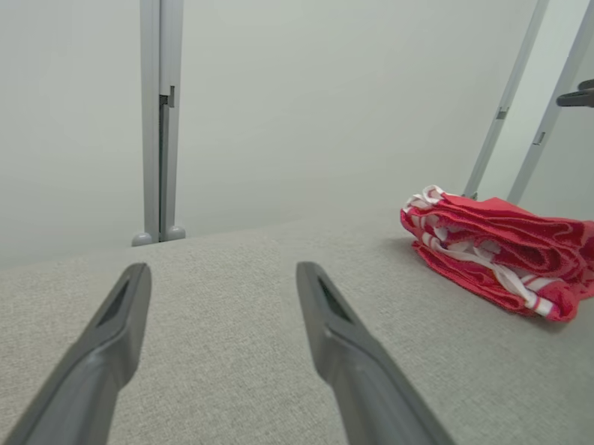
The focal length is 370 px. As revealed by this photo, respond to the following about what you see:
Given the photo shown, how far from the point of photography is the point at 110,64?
0.53m

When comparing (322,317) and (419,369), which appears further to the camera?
(419,369)

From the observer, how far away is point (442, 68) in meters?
1.00

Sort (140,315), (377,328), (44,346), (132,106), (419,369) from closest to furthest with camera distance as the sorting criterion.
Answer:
(140,315), (44,346), (419,369), (377,328), (132,106)

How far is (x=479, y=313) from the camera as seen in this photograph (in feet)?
1.18

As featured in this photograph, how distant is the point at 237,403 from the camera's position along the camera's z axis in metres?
0.21

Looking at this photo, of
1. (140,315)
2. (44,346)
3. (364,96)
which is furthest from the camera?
(364,96)

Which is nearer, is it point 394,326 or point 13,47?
point 394,326

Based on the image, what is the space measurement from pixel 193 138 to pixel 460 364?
559 millimetres

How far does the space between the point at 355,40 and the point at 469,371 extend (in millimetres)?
713

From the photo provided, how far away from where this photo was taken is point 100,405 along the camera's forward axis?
5.9cm

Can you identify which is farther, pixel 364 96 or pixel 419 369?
pixel 364 96

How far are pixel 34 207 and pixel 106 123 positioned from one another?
0.583 feet

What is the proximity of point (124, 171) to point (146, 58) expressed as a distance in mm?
186

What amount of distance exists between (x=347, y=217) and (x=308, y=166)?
1.059 ft

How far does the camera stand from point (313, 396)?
22.8 cm

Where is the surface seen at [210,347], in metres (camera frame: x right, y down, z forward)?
(-0.060, 0.088, 0.247)

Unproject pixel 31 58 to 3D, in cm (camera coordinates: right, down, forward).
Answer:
(-36.2, -23.0, 45.9)

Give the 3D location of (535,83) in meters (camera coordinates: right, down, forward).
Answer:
(0.677, -0.399, 1.190)

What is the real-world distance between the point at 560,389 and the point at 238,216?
2.034 ft

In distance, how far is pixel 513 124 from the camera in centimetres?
124.5

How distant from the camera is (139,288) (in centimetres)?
8.4

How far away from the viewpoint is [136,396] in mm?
198
